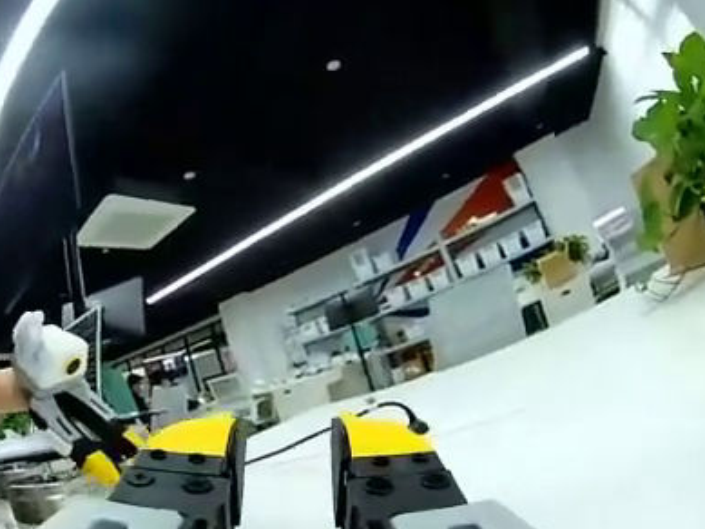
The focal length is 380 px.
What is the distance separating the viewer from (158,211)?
300.7cm

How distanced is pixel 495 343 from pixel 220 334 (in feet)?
14.090

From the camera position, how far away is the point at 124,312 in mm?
1800

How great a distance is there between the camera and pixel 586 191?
4.314 metres

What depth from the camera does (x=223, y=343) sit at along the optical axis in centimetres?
496.8

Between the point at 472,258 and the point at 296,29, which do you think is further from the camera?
the point at 472,258

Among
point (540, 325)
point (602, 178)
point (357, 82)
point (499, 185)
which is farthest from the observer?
point (499, 185)

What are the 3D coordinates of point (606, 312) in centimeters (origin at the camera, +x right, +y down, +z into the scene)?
(59.7, 11.8, 74.0)

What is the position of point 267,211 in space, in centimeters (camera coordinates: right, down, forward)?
(-92.0, -58.2, 403.9)

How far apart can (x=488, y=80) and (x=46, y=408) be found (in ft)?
12.833

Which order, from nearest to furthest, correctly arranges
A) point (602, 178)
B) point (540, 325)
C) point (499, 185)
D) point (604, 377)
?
point (604, 377), point (540, 325), point (602, 178), point (499, 185)

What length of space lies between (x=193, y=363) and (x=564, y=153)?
584.2 centimetres

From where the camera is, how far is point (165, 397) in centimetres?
249.5

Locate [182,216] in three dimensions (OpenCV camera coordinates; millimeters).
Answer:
(-1564, -439, 3251)

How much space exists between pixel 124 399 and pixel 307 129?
8.087ft

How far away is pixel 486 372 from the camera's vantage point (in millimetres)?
781

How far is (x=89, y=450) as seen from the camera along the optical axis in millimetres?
283

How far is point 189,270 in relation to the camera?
14.208 feet

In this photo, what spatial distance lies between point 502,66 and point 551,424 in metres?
3.676

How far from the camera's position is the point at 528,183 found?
188.55 inches

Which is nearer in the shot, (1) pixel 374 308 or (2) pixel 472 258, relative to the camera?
(1) pixel 374 308

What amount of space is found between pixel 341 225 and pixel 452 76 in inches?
105.22

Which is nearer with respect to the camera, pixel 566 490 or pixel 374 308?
pixel 566 490
